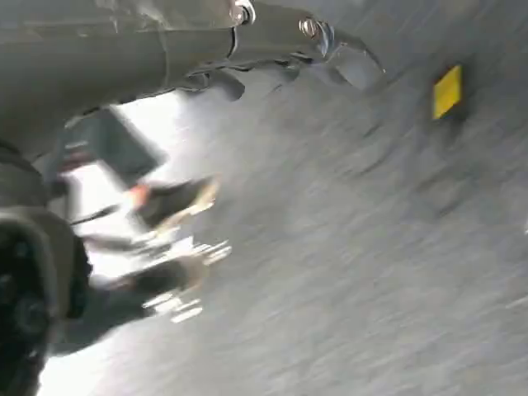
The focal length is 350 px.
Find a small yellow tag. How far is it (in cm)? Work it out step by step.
Position in the image: (446, 88)
Edges: (434, 92), (461, 92)
Span in the image = 461 - 434 = 27 px
True span ≈ 5.2 cm
Depth = focal length × true span / span in the image = 350 × 5.2 / 27 = 67.4 cm
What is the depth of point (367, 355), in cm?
65.9
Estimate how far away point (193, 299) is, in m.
1.11
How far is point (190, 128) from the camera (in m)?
1.55
